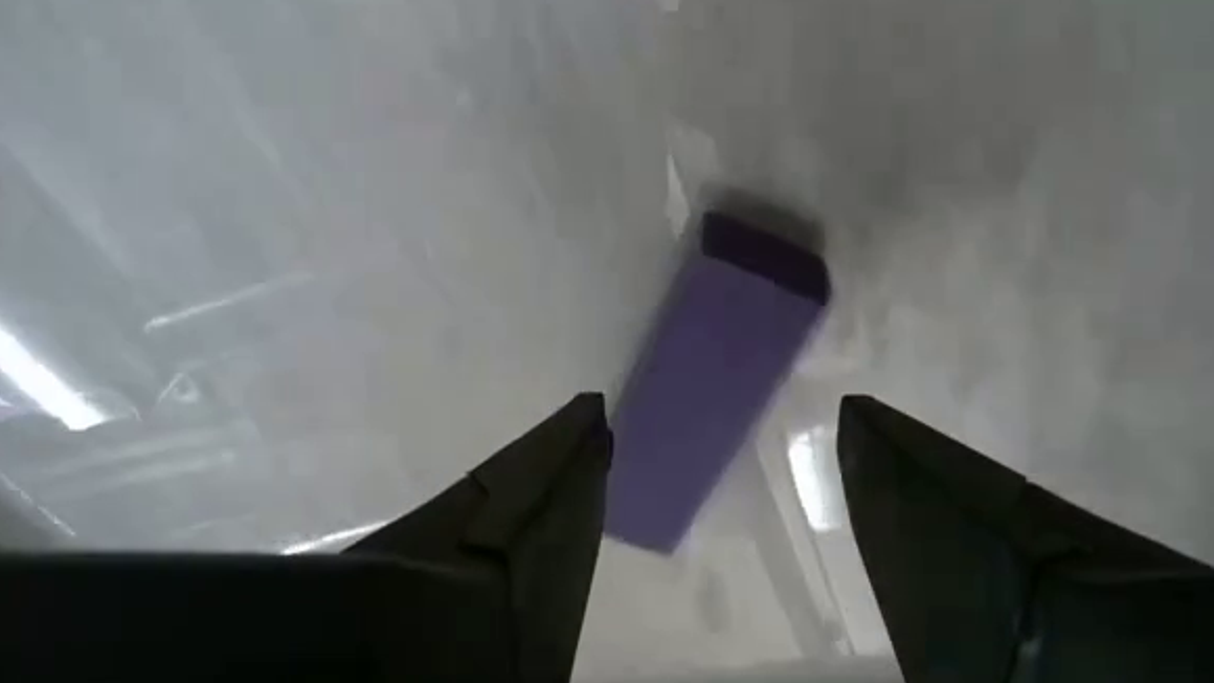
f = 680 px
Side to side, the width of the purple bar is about 24 mm.
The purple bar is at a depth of 114 mm.
